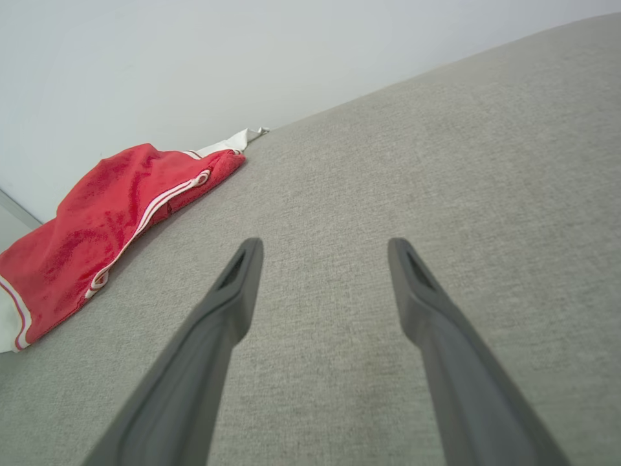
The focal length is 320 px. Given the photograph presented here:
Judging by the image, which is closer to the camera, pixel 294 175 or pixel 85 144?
pixel 294 175

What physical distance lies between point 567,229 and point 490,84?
194mm

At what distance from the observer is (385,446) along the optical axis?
135mm

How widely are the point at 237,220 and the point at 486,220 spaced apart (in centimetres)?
19.9

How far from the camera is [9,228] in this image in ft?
2.698

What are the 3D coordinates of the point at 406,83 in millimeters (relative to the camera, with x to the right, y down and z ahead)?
(119, -185, 386)

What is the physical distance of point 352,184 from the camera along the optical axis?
0.257 metres

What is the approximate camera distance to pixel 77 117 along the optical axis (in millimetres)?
668

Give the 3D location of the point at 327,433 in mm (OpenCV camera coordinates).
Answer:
(8, 93, 147)

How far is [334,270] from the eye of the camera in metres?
0.203

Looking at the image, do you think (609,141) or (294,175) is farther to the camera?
(294,175)

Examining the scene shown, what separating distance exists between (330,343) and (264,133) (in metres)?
0.384

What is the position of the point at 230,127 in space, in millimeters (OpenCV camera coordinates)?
(-161, -215, 647)

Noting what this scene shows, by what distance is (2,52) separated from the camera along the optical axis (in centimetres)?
59.1

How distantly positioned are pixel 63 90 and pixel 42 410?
65.0 cm

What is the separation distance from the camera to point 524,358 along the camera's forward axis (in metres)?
0.133

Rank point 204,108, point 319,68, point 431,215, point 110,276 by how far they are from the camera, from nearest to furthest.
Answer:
point 431,215, point 110,276, point 319,68, point 204,108

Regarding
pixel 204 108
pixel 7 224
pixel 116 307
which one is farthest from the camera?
pixel 7 224

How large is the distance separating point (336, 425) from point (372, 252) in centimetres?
9.8

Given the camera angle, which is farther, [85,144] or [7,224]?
[7,224]

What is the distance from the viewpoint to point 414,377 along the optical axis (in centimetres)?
14.7

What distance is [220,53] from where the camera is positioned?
1.836ft

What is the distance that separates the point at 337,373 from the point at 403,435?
0.134ft
